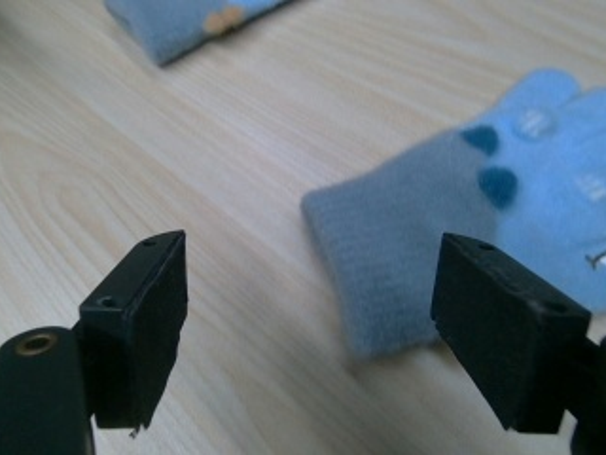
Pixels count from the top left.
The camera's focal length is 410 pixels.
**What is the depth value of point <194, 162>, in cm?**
Roughly 16.5 cm.

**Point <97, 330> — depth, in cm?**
Close to 6.2 cm.

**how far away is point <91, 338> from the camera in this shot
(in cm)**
Maybe 6.3 cm.

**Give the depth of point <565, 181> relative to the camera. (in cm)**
Maybe 13.5 cm.

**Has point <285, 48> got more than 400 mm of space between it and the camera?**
no

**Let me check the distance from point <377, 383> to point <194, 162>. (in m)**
My estimate is 0.107 m.

